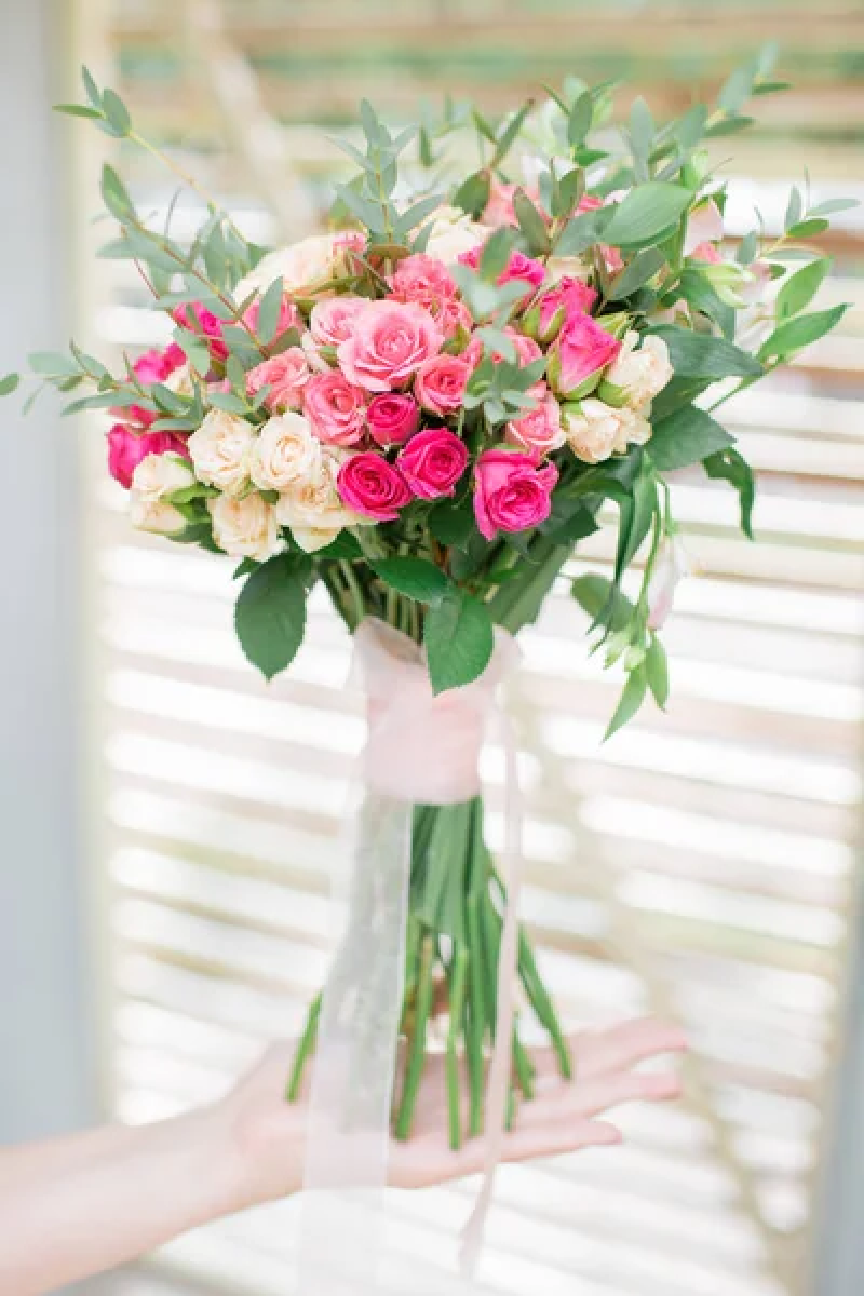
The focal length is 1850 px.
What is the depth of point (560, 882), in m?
1.003
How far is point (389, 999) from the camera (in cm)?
75.1
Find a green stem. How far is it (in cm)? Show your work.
Location: (417, 1042)
Edges: (402, 1139), (430, 936)
Apparent size = √((430 − 402)² + (1139 − 936)²) = 205 px
True size ≈ 8.6 cm
Depth = focal length × true size / apparent size = 1850 × 8.6 / 205 = 77.6 cm
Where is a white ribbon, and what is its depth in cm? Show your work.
Location: (376, 955)
Edges: (351, 1292), (415, 644)
Apparent size = √((415 − 351)² + (1292 − 644)²) = 651 px
True size ≈ 26.5 cm
Depth = focal length × true size / apparent size = 1850 × 26.5 / 651 = 75.3 cm
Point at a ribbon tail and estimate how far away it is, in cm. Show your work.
Location: (504, 1005)
Edges: (469, 1277), (508, 720)
Apparent size = √((508 − 469)² + (1277 − 720)²) = 558 px
True size ≈ 22.7 cm
Depth = focal length × true size / apparent size = 1850 × 22.7 / 558 = 75.3 cm
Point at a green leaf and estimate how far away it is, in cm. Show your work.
Location: (273, 614)
Edges: (264, 677), (281, 554)
Apparent size = √((281 − 264)² + (677 − 554)²) = 124 px
True size ≈ 4.6 cm
Depth = focal length × true size / apparent size = 1850 × 4.6 / 124 = 68.6 cm
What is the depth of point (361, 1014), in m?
0.756
